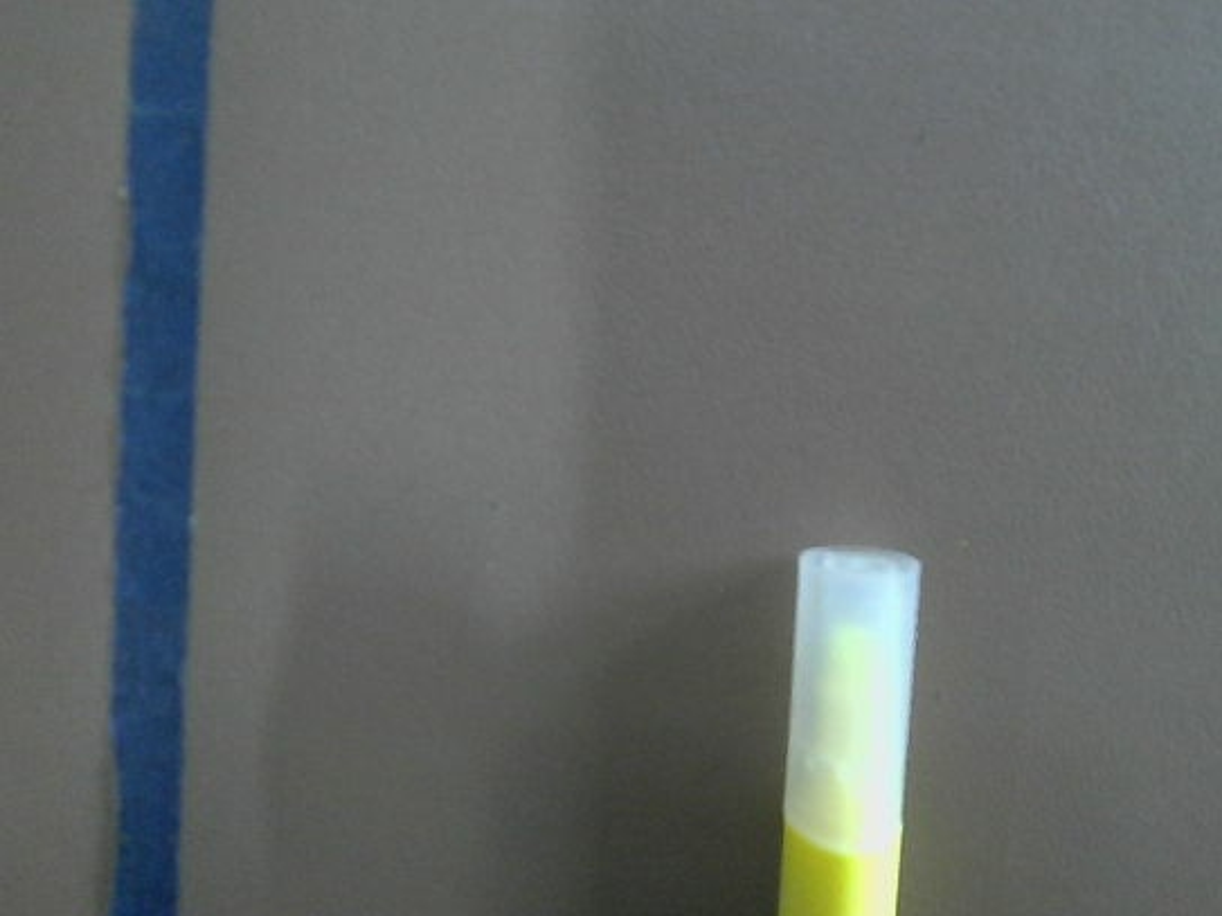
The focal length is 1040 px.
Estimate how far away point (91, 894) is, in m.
0.144
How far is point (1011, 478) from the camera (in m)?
0.141
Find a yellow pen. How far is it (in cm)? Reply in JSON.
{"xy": [851, 788], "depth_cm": 13.3}
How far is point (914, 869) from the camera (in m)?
0.147
